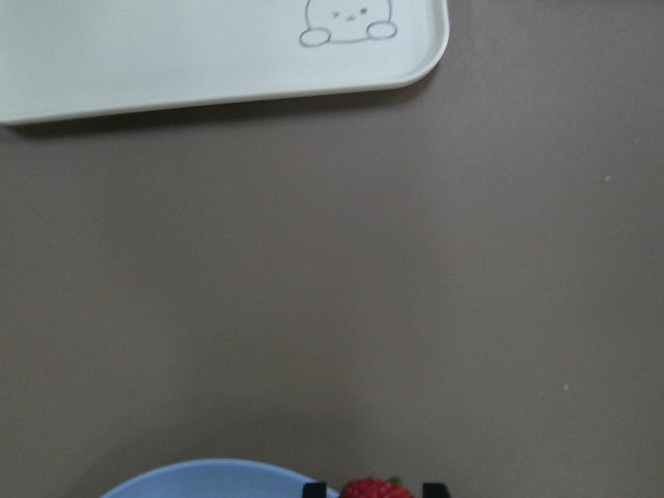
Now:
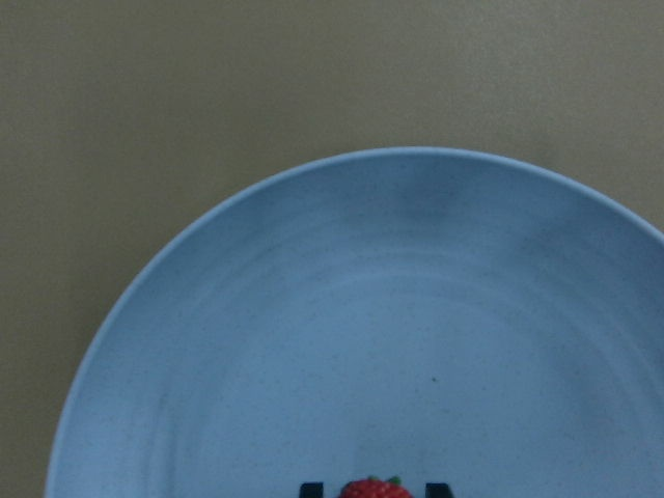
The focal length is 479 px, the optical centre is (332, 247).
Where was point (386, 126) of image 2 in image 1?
[178, 443]
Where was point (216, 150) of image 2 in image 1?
[68, 458]
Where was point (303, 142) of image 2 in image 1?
[124, 454]
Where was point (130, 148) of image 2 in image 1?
[13, 455]
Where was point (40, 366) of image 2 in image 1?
out of view
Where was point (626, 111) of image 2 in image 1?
[332, 437]
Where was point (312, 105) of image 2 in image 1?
[131, 427]
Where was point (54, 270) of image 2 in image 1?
out of view
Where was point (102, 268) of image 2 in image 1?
out of view
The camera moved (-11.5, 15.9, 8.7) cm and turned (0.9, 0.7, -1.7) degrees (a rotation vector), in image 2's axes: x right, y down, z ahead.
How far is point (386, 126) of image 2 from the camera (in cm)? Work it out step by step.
Match in image 1: (178, 443)
Lens distortion: small
Without the rotation = (178, 443) rotated by (-0.9, -0.7, 1.7) degrees = (165, 448)
Shift in y = 448 - 126 = 322 px
Pixels from centre = 448 - 247 = 201 px
Depth = (focal length * move down - pixels from centre * move ahead) / shift = (479 * 15.9 - 201 * 8.7) / 322 = (7616.1 - 1748.7) / 322 = 5867.4 / 322 = 18.2 cm
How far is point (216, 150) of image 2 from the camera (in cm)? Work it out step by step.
Match in image 1: (68, 458)
Lens distortion: small
Without the rotation = (68, 458) rotated by (-0.9, -0.7, 1.7) degrees = (52, 460)
Shift in y = 460 - 150 = 310 px
Pixels from centre = 460 - 247 = 213 px
Depth = (focal length * move down - pixels from centre * move ahead) / shift = (479 * 15.9 - 213 * 8.7) / 310 = (7616.1 - 1853.1) / 310 = 5763 / 310 = 18.6 cm
